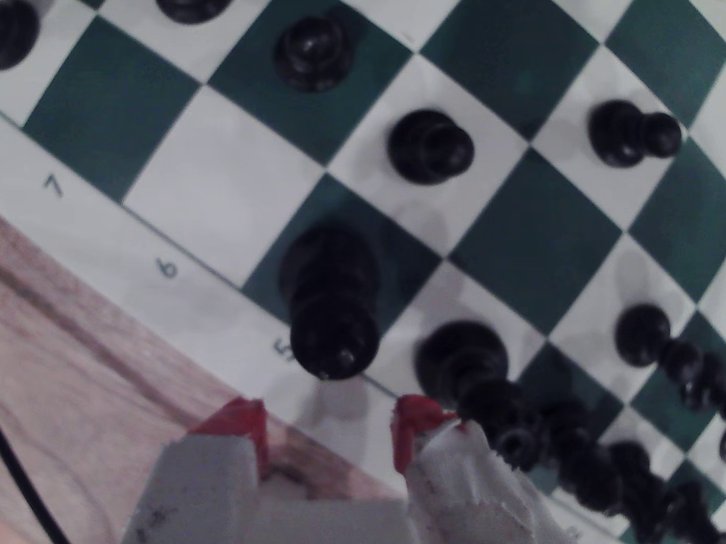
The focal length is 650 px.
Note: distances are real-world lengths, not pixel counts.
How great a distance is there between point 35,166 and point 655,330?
173 millimetres

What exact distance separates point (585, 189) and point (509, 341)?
46 millimetres

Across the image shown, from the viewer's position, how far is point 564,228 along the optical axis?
163 mm

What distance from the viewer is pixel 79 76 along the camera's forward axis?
0.476 ft

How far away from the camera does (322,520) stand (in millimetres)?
140

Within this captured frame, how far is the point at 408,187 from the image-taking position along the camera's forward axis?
0.517 feet

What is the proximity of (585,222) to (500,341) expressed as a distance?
39mm

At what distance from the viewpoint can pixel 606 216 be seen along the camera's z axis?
16.3 cm

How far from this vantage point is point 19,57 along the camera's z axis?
13.9 cm

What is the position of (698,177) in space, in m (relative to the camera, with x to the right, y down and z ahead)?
(0.098, -0.028, 0.162)

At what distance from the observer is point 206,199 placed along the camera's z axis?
6.10 inches

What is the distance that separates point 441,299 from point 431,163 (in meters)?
0.047

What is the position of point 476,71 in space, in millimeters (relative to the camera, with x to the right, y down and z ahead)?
(29, -50, 152)

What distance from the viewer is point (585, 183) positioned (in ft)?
0.526

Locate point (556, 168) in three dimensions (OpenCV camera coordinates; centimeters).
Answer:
(5.0, -2.7, 15.9)

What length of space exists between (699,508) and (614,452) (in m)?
0.043

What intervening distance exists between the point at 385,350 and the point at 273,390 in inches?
1.23

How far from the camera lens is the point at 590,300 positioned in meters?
0.168
